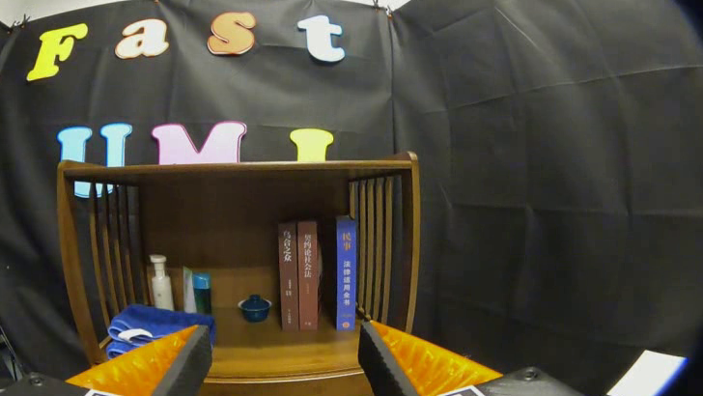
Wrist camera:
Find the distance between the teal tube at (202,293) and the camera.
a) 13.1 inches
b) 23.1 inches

b) 23.1 inches

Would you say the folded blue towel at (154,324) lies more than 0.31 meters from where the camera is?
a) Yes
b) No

a) Yes

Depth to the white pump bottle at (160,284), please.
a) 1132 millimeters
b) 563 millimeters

b) 563 millimeters

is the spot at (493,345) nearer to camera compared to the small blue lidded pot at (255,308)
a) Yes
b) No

b) No

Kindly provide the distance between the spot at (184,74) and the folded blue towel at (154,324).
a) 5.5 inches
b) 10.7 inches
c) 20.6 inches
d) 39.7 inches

d) 39.7 inches

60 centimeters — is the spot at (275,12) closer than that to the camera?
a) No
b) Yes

a) No

